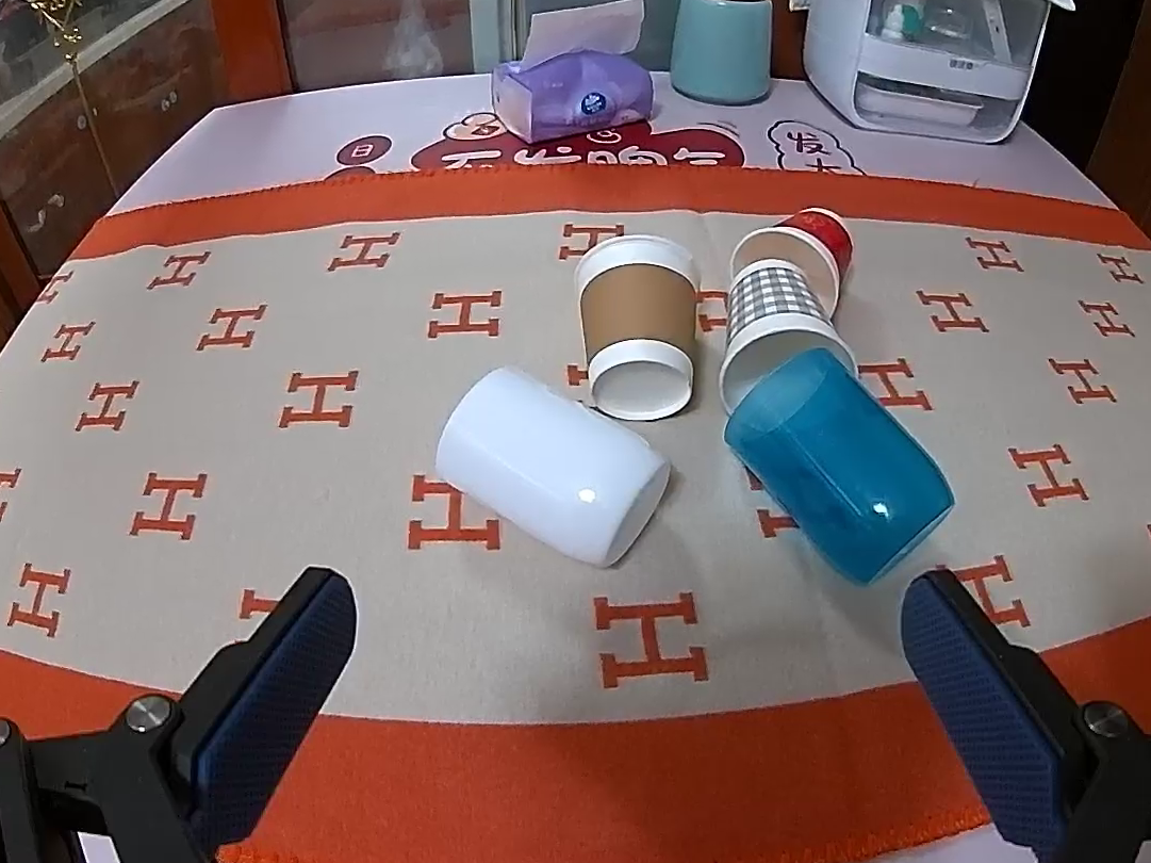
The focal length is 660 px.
Input: Test: the brown paper cup at (632,281) width greater than 4 cm?
a. Yes
b. No
Output: a
Input: Kindly provide the distance between the blue translucent cup at (822,444) and the purple tissue pack at (585,88).
a. 26.2 cm
b. 74.8 cm
c. 44.2 cm
d. 15.5 cm
Output: c
Input: The white cup at (568,474) or the purple tissue pack at (585,88), which one's closer?
a. the white cup
b. the purple tissue pack
Output: a
